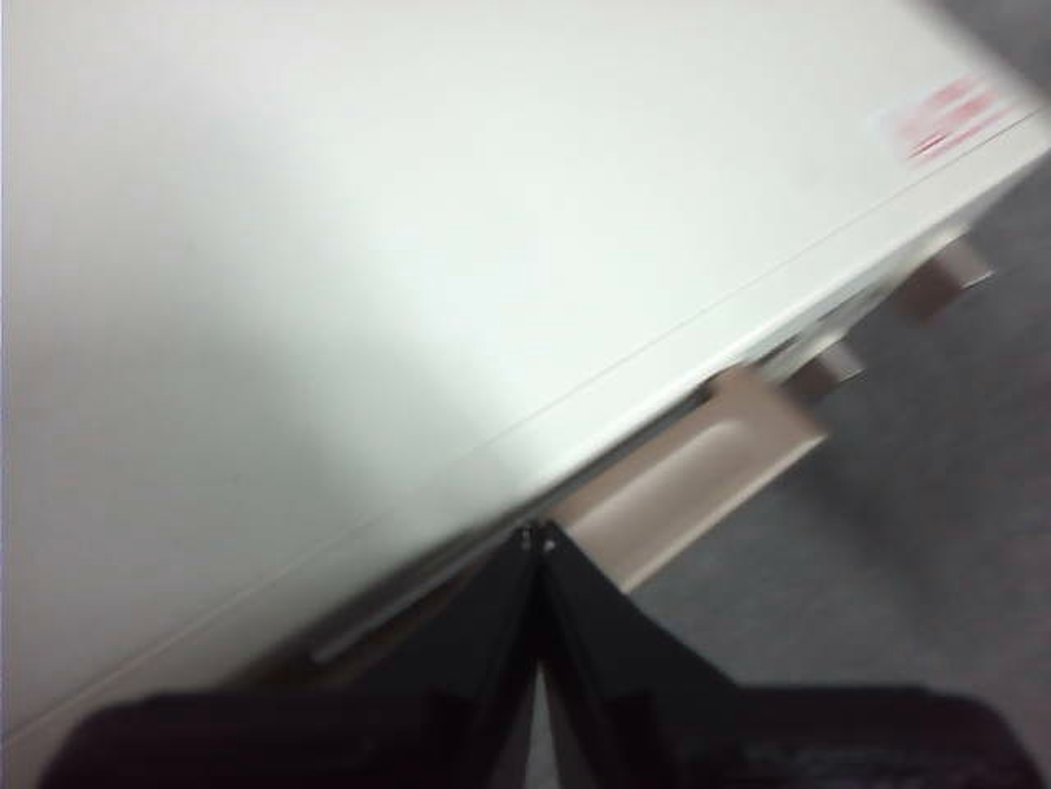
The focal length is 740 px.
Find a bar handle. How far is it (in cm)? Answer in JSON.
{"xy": [698, 475], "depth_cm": 16.6}
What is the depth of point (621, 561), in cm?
15.4
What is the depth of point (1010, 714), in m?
0.359
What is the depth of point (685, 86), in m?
0.199
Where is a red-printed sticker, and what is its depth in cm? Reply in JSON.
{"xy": [959, 119], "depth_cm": 21.4}
